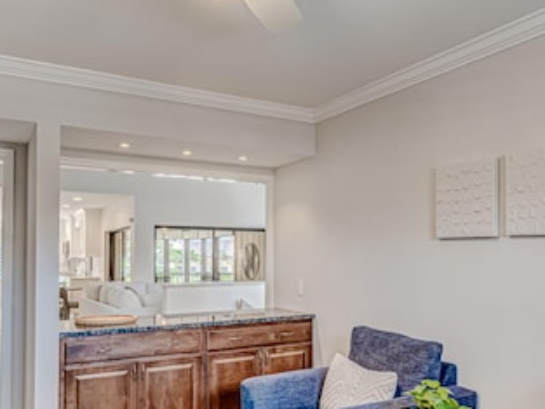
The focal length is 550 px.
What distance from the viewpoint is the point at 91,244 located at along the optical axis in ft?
39.0

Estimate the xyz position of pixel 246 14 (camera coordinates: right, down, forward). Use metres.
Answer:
(-0.11, -0.86, 2.59)

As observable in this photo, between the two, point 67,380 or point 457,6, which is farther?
point 67,380

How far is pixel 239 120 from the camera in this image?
3961 mm

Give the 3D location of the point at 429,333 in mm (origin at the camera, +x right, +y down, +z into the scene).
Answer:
(912, 747, 3047)

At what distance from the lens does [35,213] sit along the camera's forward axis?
3.39 meters

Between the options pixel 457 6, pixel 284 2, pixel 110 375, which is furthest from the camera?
pixel 110 375

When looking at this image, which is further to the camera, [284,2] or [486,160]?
[486,160]

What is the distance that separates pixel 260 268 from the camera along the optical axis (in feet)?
27.6

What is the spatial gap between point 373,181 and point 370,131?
347 millimetres

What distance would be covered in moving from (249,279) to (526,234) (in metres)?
6.44

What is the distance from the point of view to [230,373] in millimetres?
3830

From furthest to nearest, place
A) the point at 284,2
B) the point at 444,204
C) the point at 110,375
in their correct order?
the point at 110,375, the point at 444,204, the point at 284,2

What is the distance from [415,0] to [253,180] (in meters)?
2.61

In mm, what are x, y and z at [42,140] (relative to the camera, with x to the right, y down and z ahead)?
(-1320, -364, 3354)

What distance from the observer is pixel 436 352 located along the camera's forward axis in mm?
2702

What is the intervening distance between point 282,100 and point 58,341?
7.05ft

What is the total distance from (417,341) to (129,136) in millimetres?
2211

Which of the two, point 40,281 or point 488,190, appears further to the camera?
point 40,281

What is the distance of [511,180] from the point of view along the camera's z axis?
2.60m

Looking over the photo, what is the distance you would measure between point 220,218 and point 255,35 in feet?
21.0

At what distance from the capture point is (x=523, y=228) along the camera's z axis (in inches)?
98.8

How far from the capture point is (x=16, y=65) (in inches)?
129
